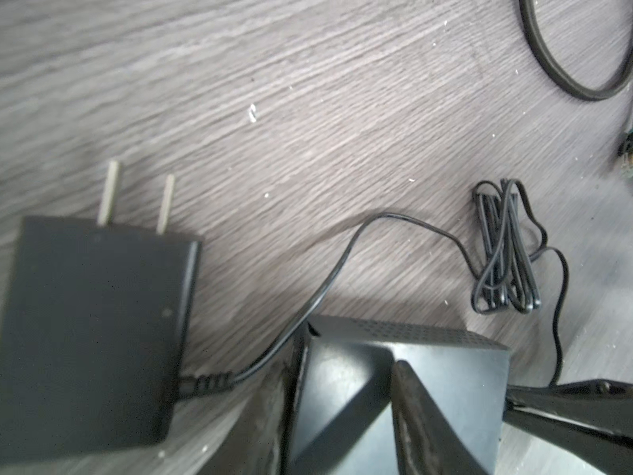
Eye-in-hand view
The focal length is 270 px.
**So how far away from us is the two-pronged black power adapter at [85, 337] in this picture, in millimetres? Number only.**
64

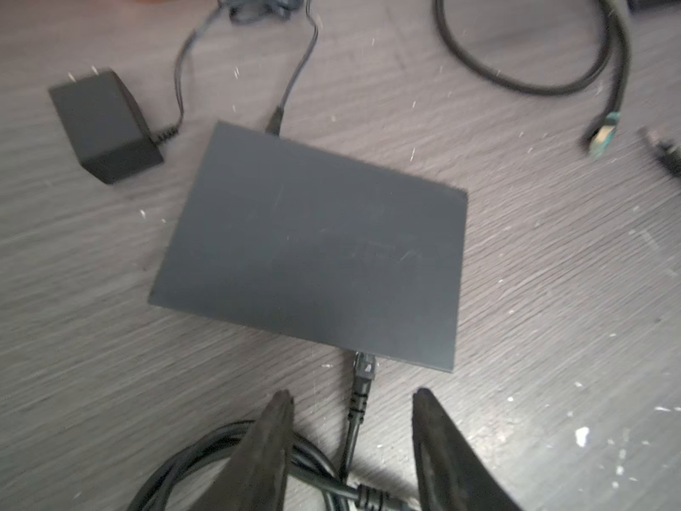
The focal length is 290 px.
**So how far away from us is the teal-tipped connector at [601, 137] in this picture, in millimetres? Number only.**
221

